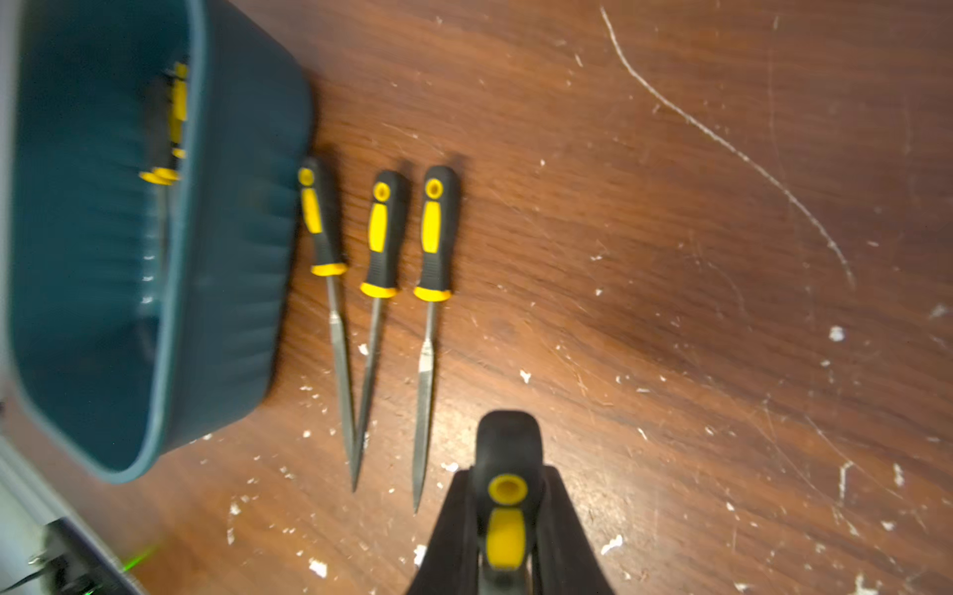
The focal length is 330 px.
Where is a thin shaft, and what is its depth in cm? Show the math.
Position in the image: (378, 300)
Edges: (353, 490), (380, 298)
Apparent span = √((380 - 353)² + (490 - 298)²) = 194 px
Physical span ≈ 11.2 cm
Distance from the camera = focal length × physical span / apparent span = 330 × 11.2 / 194 = 19.1 cm
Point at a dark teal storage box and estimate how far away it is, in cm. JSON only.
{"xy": [140, 345], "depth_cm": 25.5}
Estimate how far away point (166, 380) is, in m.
0.16
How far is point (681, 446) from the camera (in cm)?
14.4
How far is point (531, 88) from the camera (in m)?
0.16
